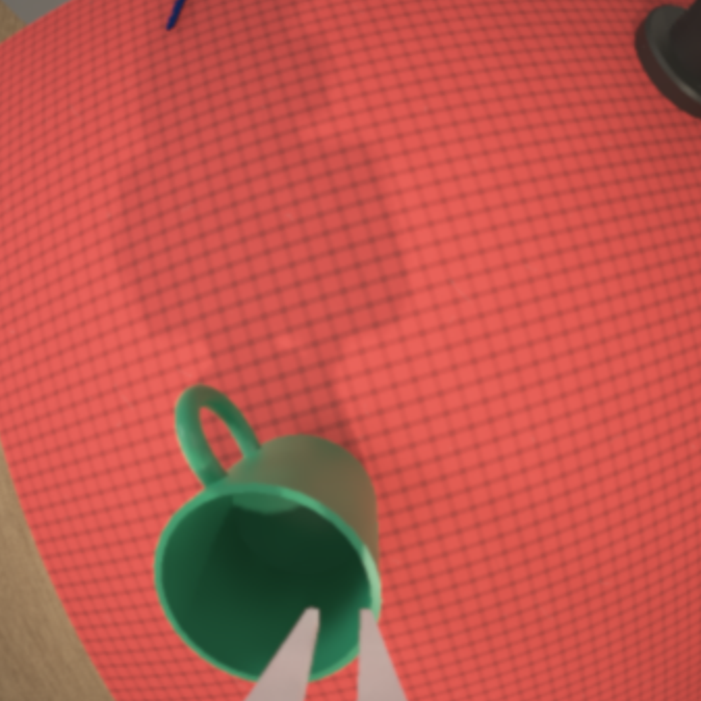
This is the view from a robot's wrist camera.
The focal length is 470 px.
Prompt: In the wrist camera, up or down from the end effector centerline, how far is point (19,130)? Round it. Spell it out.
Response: Up by twenty-three centimetres

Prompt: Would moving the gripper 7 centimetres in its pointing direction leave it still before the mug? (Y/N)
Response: Y

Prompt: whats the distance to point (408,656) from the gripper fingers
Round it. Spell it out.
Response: Fifteen centimetres

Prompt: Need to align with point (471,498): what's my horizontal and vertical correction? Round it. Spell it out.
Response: Right by six centimetres / up by zero centimetres

